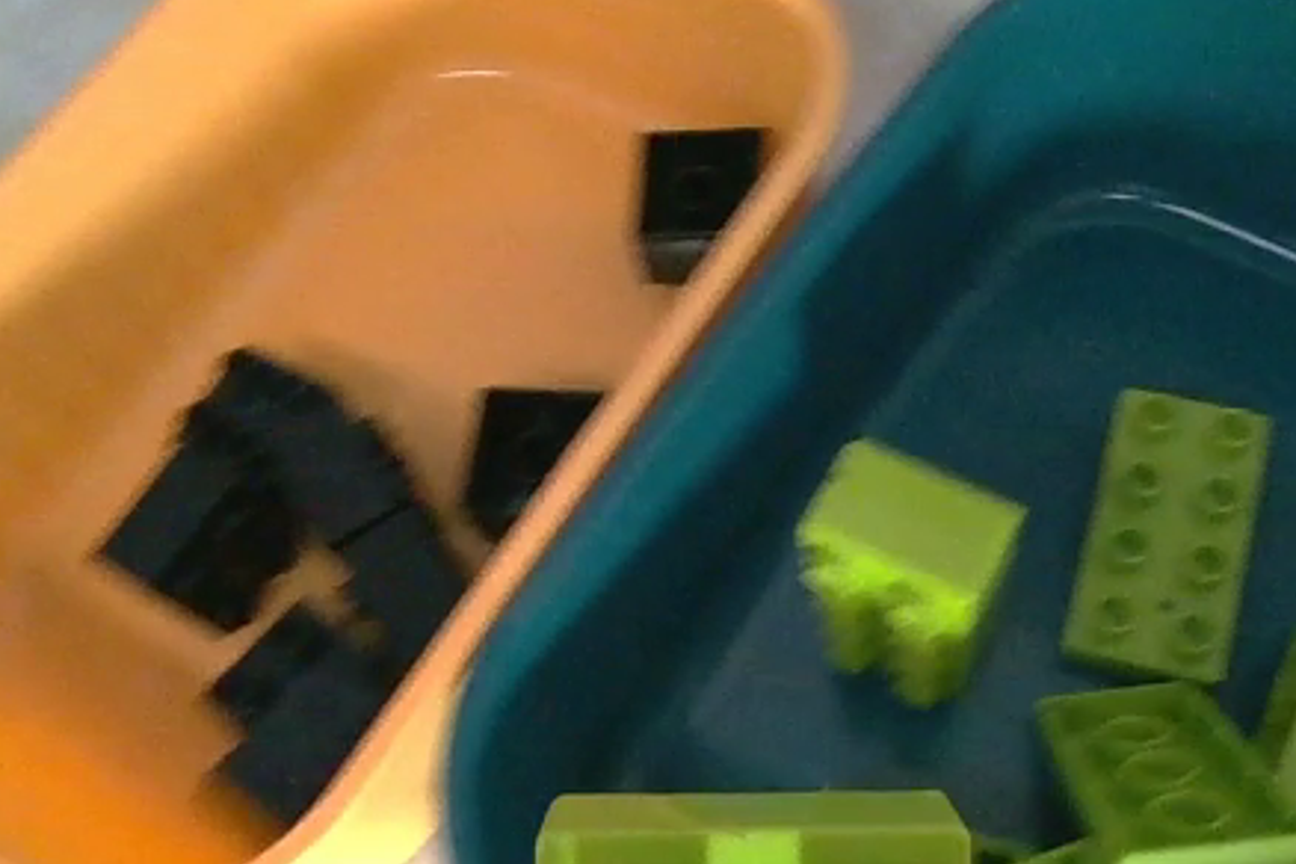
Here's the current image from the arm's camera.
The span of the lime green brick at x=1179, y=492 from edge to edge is 0.032m.
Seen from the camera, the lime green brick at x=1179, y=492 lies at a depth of 0.249m.
